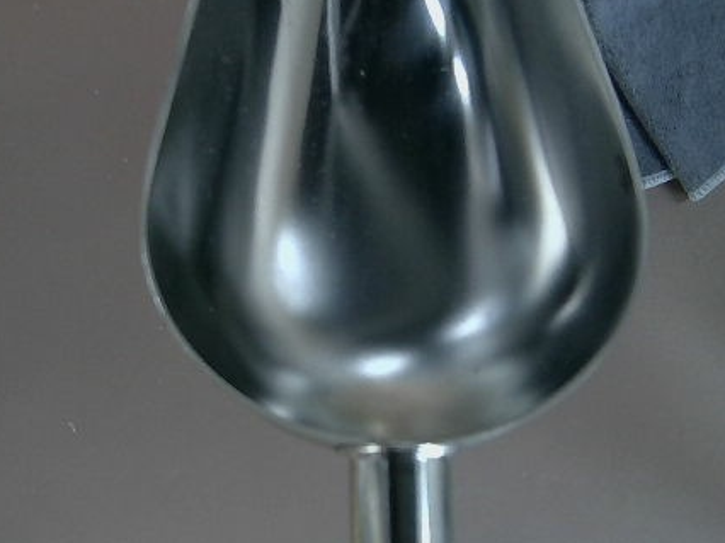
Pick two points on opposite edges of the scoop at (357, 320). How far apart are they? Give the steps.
Actual size ≈ 7.9 cm
Opposite edges: (172, 320), (616, 320)
Size in the image = 616 - 172 = 444 px
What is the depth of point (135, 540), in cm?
39.5
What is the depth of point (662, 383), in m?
0.415
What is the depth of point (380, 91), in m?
0.122
